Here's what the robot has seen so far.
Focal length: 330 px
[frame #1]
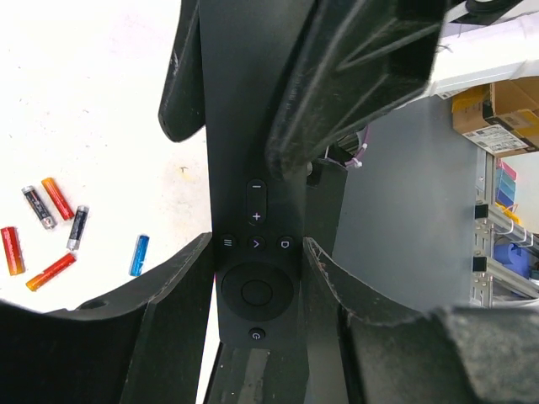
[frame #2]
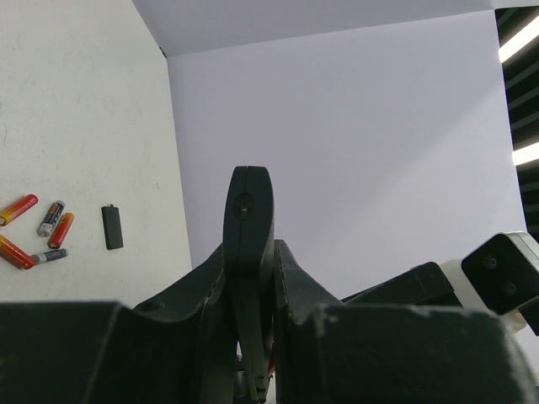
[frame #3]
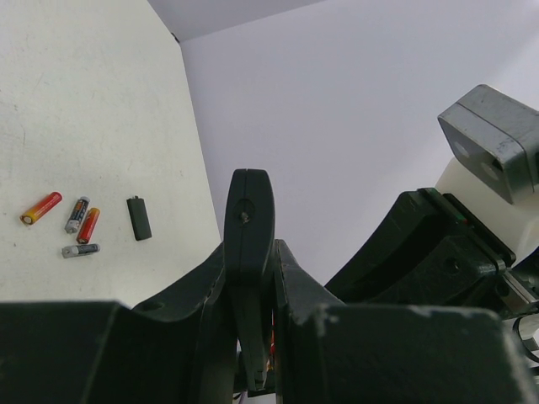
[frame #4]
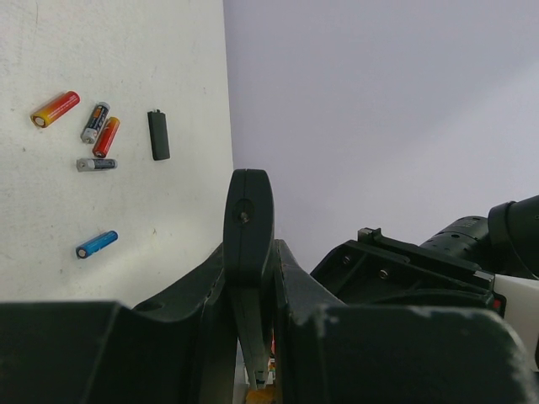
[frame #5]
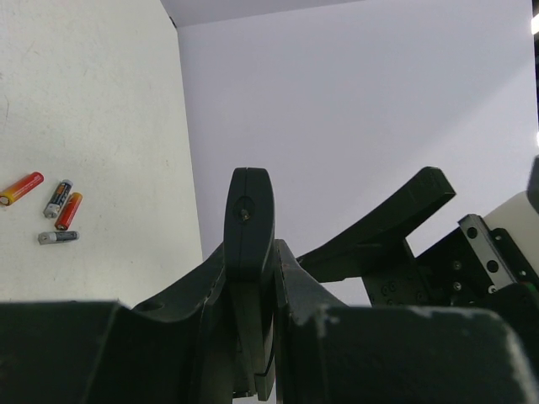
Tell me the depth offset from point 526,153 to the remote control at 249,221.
-72 centimetres
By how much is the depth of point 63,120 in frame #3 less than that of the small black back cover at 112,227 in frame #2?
9 centimetres
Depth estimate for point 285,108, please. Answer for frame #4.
79 centimetres
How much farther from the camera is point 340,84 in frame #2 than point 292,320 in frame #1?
74 centimetres
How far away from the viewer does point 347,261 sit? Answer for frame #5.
21 centimetres
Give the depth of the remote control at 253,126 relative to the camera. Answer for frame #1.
12 centimetres
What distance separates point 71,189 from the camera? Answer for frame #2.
37 centimetres
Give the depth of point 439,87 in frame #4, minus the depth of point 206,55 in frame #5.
-14 centimetres
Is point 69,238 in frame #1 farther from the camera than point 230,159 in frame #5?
No
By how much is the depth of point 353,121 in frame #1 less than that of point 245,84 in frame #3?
76 centimetres
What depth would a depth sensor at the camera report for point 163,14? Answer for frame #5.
74 centimetres
